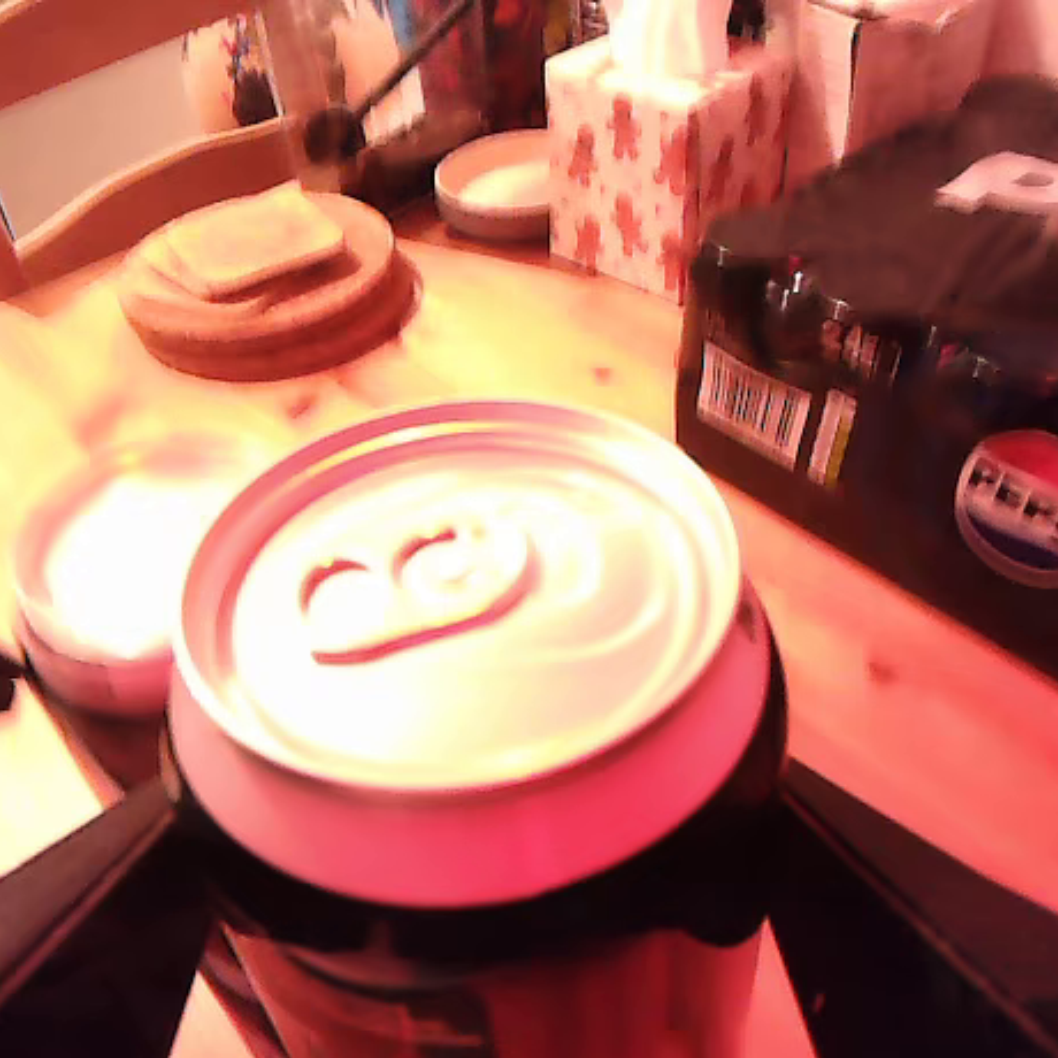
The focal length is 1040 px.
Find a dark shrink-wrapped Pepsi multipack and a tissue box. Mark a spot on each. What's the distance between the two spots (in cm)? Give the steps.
Dark shrink-wrapped Pepsi multipack: pixel (934, 357), depth ≈ 40.0 cm
Tissue box: pixel (654, 155), depth ≈ 59.6 cm
Difference across the image ≈ 17.0 cm
Depth difference = 59.6 - 40.0 = 19.6 cm
Straight-line distance = √(difference across the image² + depth difference²) = √(17.0² + 19.6²) = 25.9 cm
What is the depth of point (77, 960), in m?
0.09
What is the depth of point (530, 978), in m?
0.09
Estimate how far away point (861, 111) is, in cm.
58.4
